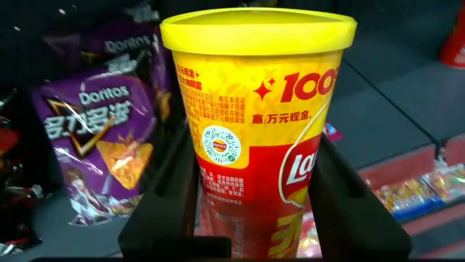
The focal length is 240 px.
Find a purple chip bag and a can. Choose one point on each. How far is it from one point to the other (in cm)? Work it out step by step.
Purple chip bag: pixel (94, 108), depth ≈ 33.6 cm
Can: pixel (257, 55), depth ≈ 5.9 cm
Difference across the image ≈ 20.2 cm
Depth difference = 33.6 − 5.9 = 27.7 cm
Distance = √(difference across the image² + depth difference²) = √(20.2² + 27.7²) = 34.3 cm
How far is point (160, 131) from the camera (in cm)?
35.9
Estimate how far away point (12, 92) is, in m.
0.44
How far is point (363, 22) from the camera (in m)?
0.51
